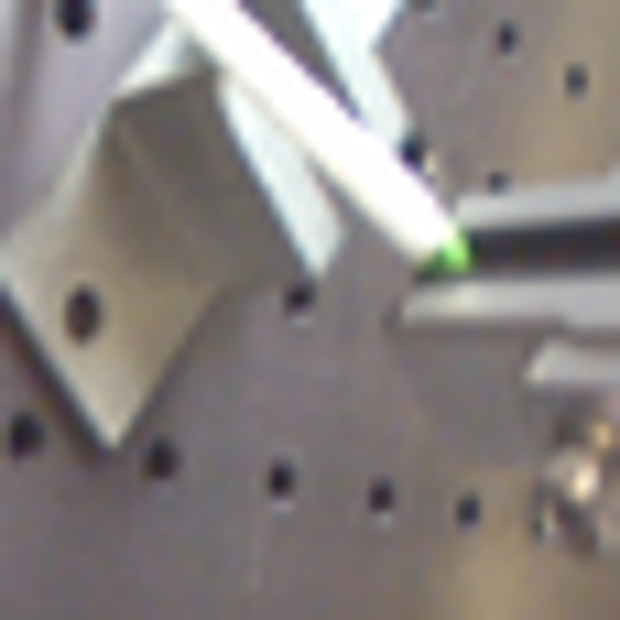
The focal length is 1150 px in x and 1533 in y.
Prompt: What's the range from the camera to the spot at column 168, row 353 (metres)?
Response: 0.177 m

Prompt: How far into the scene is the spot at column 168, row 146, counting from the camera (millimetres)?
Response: 167 mm

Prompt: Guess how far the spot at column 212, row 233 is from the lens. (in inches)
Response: 6.8 in

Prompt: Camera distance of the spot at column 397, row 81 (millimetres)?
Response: 215 mm

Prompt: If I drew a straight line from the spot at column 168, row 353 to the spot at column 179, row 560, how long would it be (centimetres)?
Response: 2.6 cm

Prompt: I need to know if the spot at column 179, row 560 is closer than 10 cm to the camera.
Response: nope

